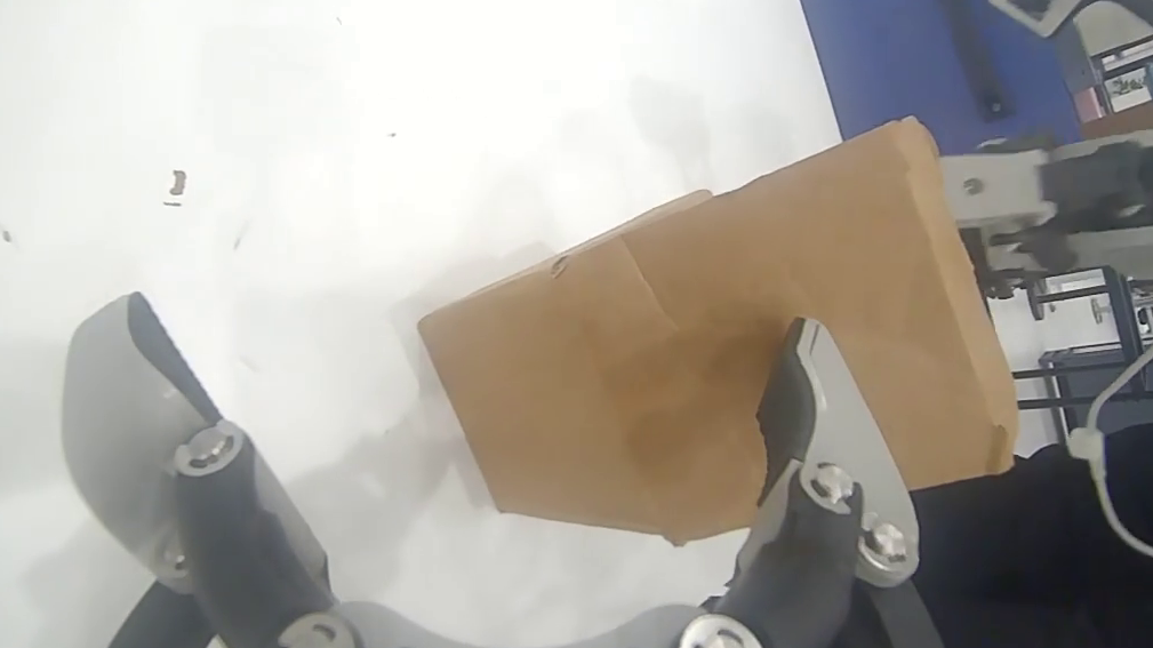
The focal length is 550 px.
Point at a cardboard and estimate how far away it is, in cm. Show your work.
Pixel: (606, 376)
Edge pixels: (474, 454), (976, 287)
Apparent size = √((976 - 474)² + (454 - 287)²) = 529 px
Real size ≈ 15.5 cm
Depth = focal length × real size / apparent size = 550 × 15.5 / 529 = 16.1 cm
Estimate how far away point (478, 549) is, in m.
0.196
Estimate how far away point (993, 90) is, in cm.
45.4
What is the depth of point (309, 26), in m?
0.197
